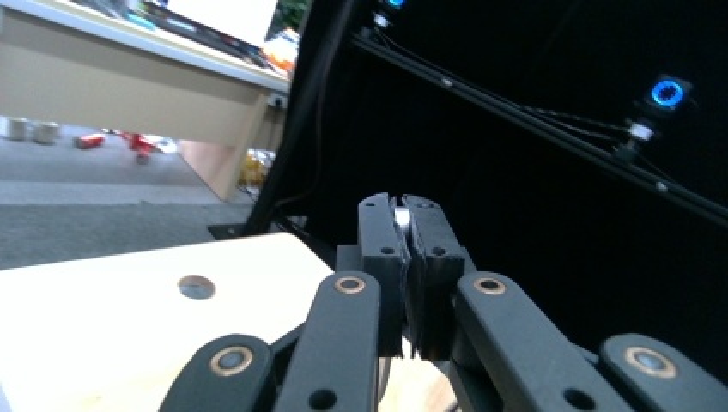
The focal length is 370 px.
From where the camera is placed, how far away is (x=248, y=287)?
0.540 meters

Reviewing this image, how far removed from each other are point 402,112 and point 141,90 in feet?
3.398

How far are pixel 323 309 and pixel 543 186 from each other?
1.213m

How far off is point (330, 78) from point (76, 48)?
0.869 m

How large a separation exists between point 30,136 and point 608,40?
2.395 m

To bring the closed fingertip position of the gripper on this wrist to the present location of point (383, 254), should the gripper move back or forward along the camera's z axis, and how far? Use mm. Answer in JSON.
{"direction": "back", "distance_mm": 33}

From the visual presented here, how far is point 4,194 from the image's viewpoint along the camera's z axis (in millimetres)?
1380

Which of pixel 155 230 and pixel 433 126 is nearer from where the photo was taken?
pixel 433 126

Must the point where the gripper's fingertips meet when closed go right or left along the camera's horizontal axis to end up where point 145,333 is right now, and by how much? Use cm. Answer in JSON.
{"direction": "left", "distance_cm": 24.7}

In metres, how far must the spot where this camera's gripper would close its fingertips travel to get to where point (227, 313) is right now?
0.430

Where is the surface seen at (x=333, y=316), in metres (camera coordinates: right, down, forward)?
(-0.005, 0.018, 0.062)

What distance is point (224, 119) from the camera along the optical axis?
5.908ft

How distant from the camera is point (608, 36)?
1034 millimetres

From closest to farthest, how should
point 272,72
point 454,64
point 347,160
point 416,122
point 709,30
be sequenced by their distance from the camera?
point 709,30 < point 454,64 < point 416,122 < point 347,160 < point 272,72

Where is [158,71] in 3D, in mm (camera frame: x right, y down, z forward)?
(-813, -536, 1467)

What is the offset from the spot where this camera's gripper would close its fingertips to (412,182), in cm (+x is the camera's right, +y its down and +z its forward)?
(17.2, -9.5, 127.1)

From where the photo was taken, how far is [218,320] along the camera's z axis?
0.463 m

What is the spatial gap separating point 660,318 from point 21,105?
2069 millimetres

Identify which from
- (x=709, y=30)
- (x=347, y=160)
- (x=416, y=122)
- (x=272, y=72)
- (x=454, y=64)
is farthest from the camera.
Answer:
(x=272, y=72)

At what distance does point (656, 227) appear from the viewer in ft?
3.261

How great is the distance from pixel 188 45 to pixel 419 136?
3.413 feet

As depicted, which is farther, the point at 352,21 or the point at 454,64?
the point at 352,21

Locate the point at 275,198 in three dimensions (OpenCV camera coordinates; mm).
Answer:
(-393, -36, 1659)

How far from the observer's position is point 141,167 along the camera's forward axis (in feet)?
6.519

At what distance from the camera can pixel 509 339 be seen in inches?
2.28

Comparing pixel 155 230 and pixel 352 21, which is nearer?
pixel 352 21

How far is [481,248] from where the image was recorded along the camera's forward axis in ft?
4.103
